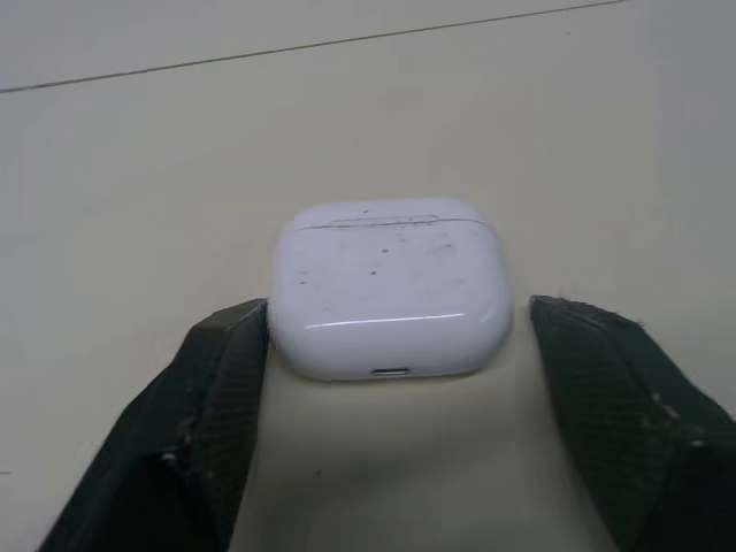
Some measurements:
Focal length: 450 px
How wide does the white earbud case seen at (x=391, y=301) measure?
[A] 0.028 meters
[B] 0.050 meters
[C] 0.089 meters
[B]
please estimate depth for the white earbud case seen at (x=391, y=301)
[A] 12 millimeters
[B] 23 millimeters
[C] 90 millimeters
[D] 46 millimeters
[C]
